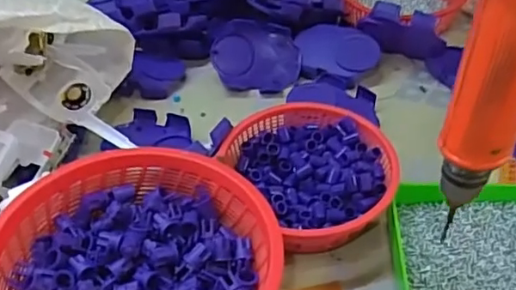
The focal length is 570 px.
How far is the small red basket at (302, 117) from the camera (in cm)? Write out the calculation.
Endpoints: (254, 113), (351, 240)
Real size ≈ 12.8 cm
Apparent size = √((351 - 254)² + (240 - 113)²) = 160 px
Distance from the camera = focal length · real size / apparent size = 570 · 12.8 / 160 = 45.6 cm
